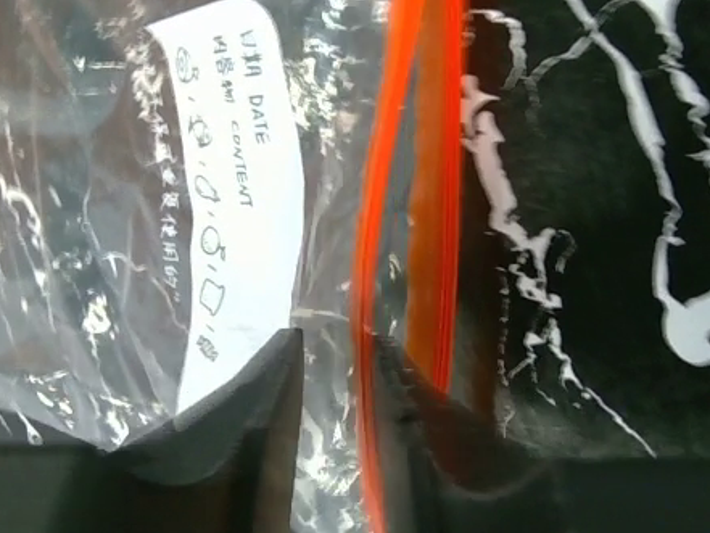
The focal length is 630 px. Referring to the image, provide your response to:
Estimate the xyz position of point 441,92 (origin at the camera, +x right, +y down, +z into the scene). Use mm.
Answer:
(22, -43, 156)

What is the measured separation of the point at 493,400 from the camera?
0.539 feet

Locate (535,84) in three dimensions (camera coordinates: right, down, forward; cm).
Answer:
(4.2, -4.2, 14.5)

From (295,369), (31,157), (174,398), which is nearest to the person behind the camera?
(295,369)

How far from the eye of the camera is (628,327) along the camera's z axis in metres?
0.143

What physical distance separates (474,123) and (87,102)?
0.152 metres

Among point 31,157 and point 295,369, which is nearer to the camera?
point 295,369

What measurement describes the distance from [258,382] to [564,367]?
0.269 ft

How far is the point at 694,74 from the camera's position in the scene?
0.128 meters

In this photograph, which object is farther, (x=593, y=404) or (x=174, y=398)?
(x=174, y=398)

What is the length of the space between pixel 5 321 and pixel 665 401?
277 millimetres

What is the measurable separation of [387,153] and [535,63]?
4.3 cm

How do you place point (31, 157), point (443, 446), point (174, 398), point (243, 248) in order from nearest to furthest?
1. point (443, 446)
2. point (243, 248)
3. point (174, 398)
4. point (31, 157)

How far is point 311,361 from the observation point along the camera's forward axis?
19.5 centimetres

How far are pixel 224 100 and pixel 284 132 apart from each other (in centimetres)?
2.6

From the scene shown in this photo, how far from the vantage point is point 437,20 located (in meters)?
0.153

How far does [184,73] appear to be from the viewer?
8.00 inches

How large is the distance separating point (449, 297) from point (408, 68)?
2.35 inches

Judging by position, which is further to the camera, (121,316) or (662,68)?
(121,316)

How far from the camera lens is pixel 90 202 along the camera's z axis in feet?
0.788

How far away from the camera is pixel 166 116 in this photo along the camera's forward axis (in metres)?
0.210

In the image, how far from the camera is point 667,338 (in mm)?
139

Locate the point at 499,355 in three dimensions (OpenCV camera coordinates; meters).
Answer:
(0.037, 0.023, 0.161)
